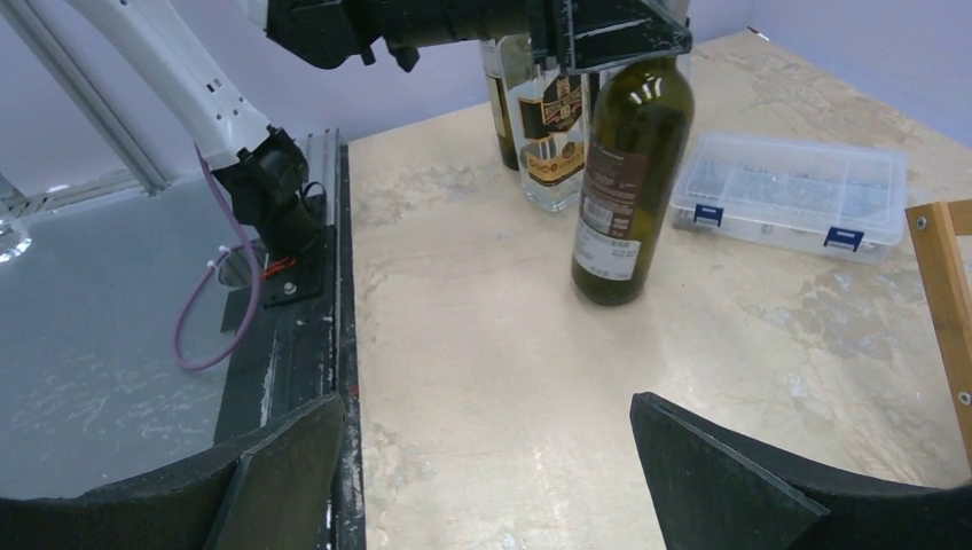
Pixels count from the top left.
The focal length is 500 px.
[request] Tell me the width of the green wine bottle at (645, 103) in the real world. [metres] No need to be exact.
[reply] roughly 0.07 m
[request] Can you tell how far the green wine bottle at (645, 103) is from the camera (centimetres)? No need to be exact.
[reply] roughly 33 cm
